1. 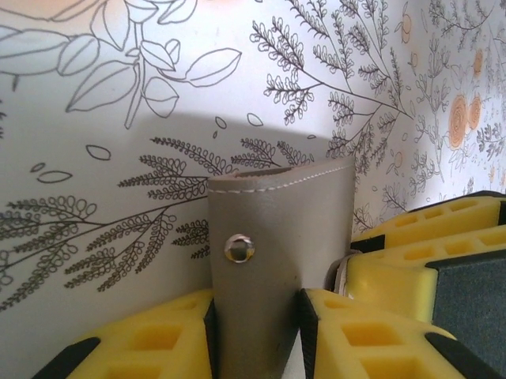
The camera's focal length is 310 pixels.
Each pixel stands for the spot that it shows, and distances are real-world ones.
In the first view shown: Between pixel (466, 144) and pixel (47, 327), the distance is 29.3 cm.
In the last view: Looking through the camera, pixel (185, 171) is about 8.5 cm away.
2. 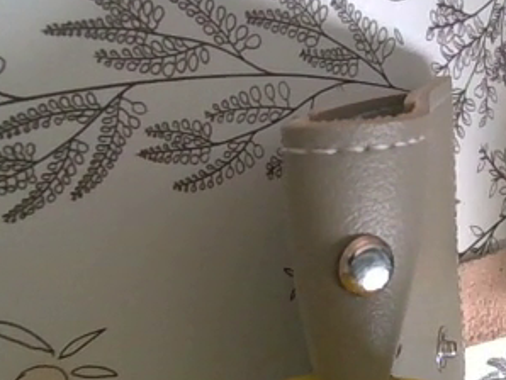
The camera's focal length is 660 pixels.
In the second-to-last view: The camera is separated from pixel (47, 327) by 6.8 cm.
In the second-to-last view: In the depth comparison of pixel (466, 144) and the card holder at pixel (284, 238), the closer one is the card holder at pixel (284, 238).
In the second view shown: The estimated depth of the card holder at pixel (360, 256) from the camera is 7.1 cm.
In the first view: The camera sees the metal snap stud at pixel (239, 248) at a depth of 7.2 cm.
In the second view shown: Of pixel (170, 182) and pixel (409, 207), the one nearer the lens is pixel (409, 207).
